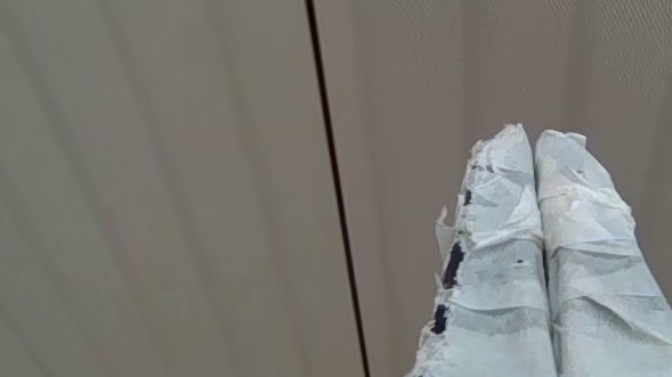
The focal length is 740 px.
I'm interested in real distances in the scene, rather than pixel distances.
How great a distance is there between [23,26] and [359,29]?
128mm

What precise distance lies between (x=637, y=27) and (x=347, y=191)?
0.148 metres

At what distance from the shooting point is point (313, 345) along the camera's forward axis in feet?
1.446

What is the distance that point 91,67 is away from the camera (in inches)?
12.52

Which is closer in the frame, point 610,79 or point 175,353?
point 610,79

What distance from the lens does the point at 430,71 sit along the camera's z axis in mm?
298

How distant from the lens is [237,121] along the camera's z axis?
1.077ft

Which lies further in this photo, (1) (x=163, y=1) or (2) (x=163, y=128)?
(2) (x=163, y=128)

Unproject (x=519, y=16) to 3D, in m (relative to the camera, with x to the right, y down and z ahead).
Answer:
(0.069, -0.065, 0.275)

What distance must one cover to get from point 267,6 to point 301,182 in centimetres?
9.1

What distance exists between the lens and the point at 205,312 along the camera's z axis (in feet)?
1.406

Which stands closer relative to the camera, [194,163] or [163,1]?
[163,1]

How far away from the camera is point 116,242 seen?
0.393 metres

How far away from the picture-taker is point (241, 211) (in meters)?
0.367

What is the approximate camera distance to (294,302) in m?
0.413

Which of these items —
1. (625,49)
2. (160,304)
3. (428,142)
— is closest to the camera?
(625,49)

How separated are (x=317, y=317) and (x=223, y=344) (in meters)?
0.064

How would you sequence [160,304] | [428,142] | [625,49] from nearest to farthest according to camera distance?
[625,49] < [428,142] < [160,304]

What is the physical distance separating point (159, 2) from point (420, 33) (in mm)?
97

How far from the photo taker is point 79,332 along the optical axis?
456mm

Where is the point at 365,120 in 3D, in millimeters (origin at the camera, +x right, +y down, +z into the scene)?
(14, -29, 318)

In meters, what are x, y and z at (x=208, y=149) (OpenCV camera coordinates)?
(-0.054, -0.017, 0.341)

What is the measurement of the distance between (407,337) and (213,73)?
19.7cm
